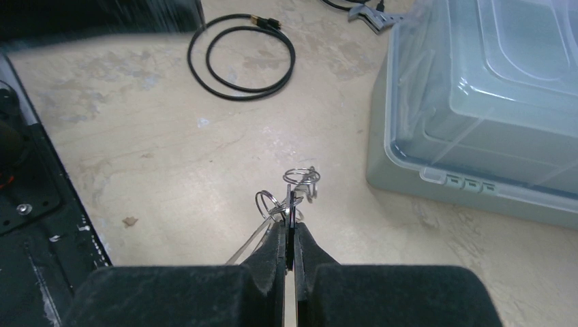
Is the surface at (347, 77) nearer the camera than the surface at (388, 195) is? No
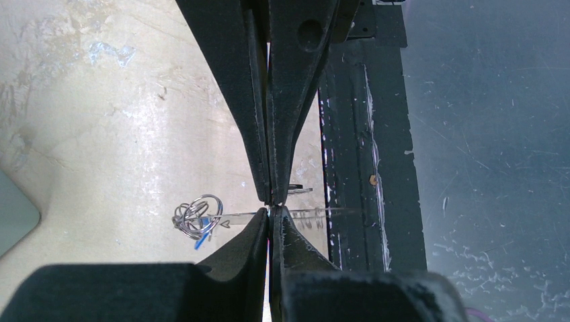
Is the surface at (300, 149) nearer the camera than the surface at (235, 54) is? No
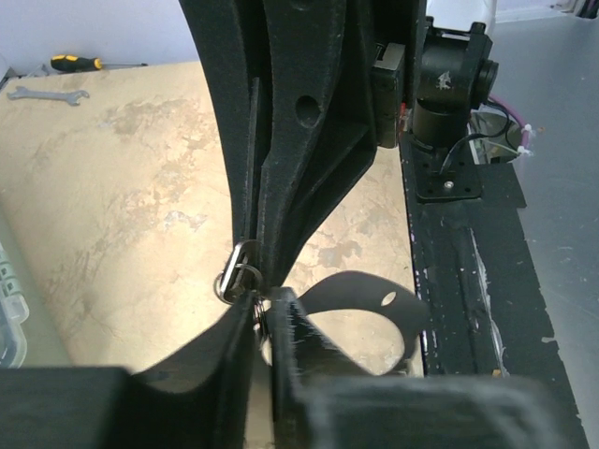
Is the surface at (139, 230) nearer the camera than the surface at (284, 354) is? No
